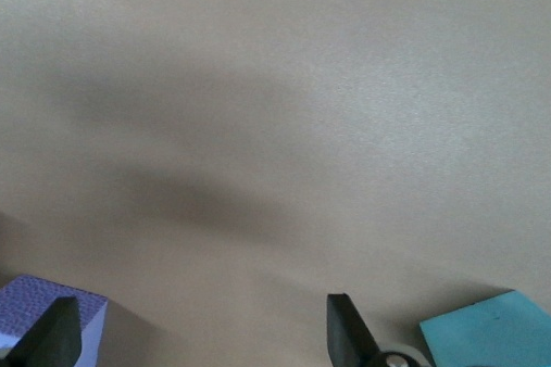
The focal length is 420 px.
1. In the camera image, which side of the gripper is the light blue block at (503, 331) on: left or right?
Right.
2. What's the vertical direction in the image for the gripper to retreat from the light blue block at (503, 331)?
Up.
